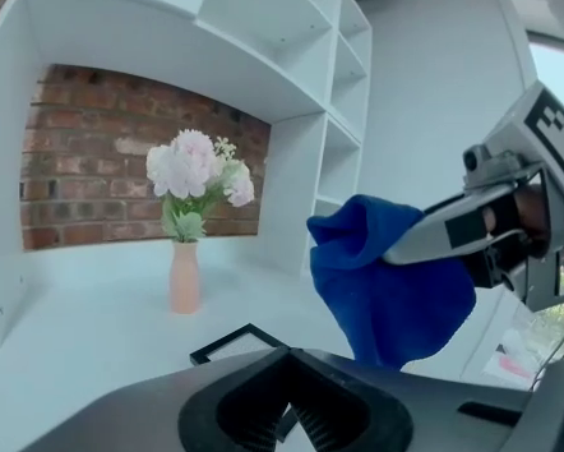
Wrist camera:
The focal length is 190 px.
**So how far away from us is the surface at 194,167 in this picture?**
By my estimate, the surface at 194,167 is 20.4 centimetres from the camera.

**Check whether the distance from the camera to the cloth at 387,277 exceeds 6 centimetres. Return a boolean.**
true

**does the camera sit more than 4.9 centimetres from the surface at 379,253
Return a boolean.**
true

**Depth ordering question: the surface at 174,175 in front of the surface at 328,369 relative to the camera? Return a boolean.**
false

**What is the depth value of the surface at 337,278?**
In this image, the depth of the surface at 337,278 is roughly 13.9 centimetres.

